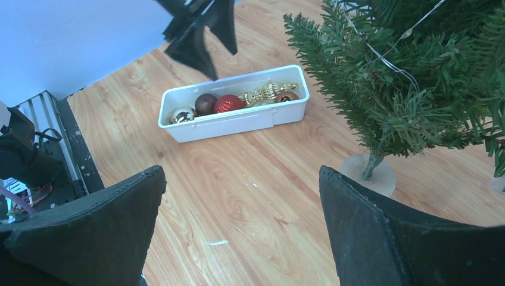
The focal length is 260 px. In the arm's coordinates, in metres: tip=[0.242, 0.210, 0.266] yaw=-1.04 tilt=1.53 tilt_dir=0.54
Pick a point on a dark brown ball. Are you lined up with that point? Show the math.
Dark brown ball: pixel (205, 100)
Going straight down, the gripper lands at: (273, 265)
Gap right in the picture ≈ -0.113 m
Gap up in the picture ≈ 0.284 m
Picture right, in the arm's axes = (cos(yaw), sin(yaw)) = (cos(-1.04), sin(-1.04)) = (0.506, -0.862)
Picture up, in the arm's axes = (-sin(yaw), cos(yaw)) = (0.862, 0.506)
Move = gap right * picture right + gap up * picture up = -0.113 * (0.506, -0.862) + 0.284 * (0.862, 0.506) = (0.188, 0.241) m
Goal = tip + move = (0.242, 0.210) + (0.188, 0.241) = (0.430, 0.451) m
Distance to move = sqrt(0.188^2 + 0.241^2) = 0.306 m
Lined up (within 0.02 m)? 0.306 >= 0.02, so no
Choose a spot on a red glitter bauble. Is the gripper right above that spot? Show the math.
Red glitter bauble: pixel (228, 102)
Going straight down, the gripper lands at: (273, 265)
Gap right in the picture ≈ -0.064 m
Gap up in the picture ≈ 0.262 m
Picture right, in the arm's axes = (cos(yaw), sin(yaw)) = (cos(-1.04), sin(-1.04)) = (0.506, -0.862)
Picture up, in the arm's axes = (-sin(yaw), cos(yaw)) = (0.862, 0.506)
Move = gap right * picture right + gap up * picture up = -0.064 * (0.506, -0.862) + 0.262 * (0.862, 0.506) = (0.193, 0.188) m
Goal = tip + move = (0.242, 0.210) + (0.193, 0.188) = (0.435, 0.398) m
Distance to move = sqrt(0.193^2 + 0.188^2) = 0.269 m
Lined up (within 0.02 m)? 0.269 >= 0.02, so no
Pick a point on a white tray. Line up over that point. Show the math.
White tray: pixel (258, 117)
Going straight down, the gripper lands at: (273, 265)
Gap right in the picture ≈ -0.012 m
Gap up in the picture ≈ 0.234 m
Picture right, in the arm's axes = (cos(yaw), sin(yaw)) = (cos(-1.04), sin(-1.04)) = (0.506, -0.862)
Picture up, in the arm's axes = (-sin(yaw), cos(yaw)) = (0.862, 0.506)
Move = gap right * picture right + gap up * picture up = -0.012 * (0.506, -0.862) + 0.234 * (0.862, 0.506) = (0.196, 0.129) m
Goal = tip + move = (0.242, 0.210) + (0.196, 0.129) = (0.438, 0.339) m
Distance to move = sqrt(0.196^2 + 0.129^2) = 0.235 m
Already lined up (within 0.02 m)? 0.235 >= 0.02, so no
